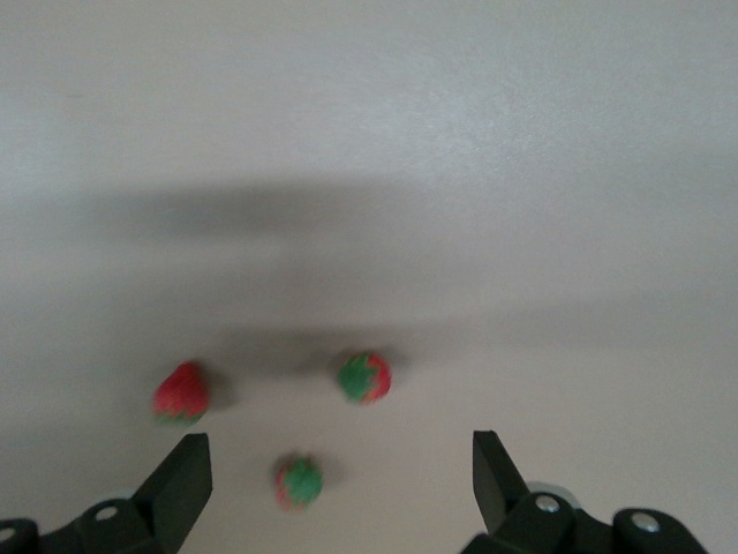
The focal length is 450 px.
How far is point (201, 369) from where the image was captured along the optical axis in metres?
0.28

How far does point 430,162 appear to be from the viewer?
9.99 inches

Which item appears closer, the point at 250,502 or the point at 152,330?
the point at 152,330

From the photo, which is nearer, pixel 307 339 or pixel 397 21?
pixel 397 21

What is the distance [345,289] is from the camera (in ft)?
0.89

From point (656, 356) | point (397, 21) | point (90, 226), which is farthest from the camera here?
point (656, 356)

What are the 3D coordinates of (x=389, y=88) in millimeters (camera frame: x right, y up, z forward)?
(9, 104, 243)

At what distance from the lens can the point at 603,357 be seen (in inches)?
11.36

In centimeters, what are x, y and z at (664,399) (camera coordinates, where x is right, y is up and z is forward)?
(19.8, -8.2, 29.8)

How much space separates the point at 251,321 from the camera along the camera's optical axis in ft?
0.90

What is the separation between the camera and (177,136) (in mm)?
245

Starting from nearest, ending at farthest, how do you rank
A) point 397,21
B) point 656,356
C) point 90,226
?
point 397,21
point 90,226
point 656,356

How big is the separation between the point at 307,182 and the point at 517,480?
19.0 centimetres

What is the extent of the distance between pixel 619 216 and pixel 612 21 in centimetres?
10.7

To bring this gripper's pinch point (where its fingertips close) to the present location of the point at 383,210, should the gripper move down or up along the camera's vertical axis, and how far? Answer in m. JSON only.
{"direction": "up", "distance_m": 0.099}

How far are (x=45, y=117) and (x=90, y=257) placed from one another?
0.08m

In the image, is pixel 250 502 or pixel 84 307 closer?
pixel 84 307

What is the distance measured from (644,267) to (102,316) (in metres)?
0.33

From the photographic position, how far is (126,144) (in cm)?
24.5

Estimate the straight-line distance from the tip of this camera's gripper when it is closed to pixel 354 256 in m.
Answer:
0.12

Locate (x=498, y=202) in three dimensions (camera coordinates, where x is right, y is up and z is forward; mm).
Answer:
(74, 45, 261)

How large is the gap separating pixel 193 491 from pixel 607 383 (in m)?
0.26

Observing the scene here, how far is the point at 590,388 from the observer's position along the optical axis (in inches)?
11.57

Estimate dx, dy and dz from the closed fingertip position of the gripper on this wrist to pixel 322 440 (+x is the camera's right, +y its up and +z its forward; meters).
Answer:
(-0.022, -0.048, 0.132)

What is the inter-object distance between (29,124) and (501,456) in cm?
28.5

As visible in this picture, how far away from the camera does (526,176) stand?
258 mm

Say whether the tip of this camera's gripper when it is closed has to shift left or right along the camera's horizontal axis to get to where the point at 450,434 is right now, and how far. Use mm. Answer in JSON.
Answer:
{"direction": "right", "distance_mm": 63}
